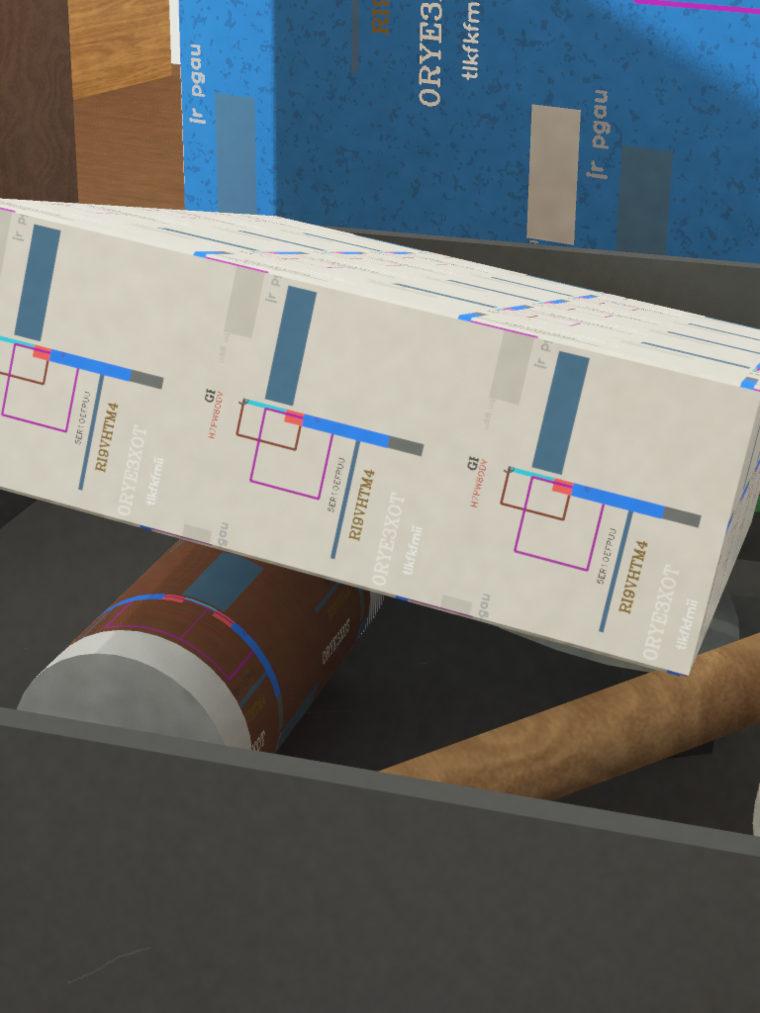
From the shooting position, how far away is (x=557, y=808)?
34.1 cm

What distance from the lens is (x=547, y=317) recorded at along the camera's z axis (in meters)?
0.405

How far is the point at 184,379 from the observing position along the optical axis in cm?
37.3

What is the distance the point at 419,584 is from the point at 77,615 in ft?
1.099

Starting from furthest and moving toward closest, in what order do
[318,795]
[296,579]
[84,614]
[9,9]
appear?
1. [9,9]
2. [84,614]
3. [296,579]
4. [318,795]

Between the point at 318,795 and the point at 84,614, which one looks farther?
the point at 84,614

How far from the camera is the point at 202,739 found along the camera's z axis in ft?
1.664

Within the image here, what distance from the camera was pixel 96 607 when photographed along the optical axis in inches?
26.98

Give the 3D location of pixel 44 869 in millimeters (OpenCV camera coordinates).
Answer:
(-68, 73, 378)

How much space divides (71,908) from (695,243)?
2.159 ft

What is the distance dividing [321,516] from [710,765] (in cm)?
25.6

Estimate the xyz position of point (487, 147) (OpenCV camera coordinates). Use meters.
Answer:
(0.058, -0.193, 1.005)

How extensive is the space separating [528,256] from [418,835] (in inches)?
15.75

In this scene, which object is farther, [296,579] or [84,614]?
[84,614]

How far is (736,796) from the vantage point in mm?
567

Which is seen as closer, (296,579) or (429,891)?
(429,891)

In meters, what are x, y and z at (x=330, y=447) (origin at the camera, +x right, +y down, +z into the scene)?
(-0.010, -0.012, 0.367)

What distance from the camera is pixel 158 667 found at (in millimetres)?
504

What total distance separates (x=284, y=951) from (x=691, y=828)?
3.40 inches

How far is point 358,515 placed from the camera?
0.368 meters

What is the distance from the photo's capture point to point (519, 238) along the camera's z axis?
1013 millimetres

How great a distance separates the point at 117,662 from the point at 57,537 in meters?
0.247

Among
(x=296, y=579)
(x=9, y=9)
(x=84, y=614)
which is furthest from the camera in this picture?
(x=9, y=9)
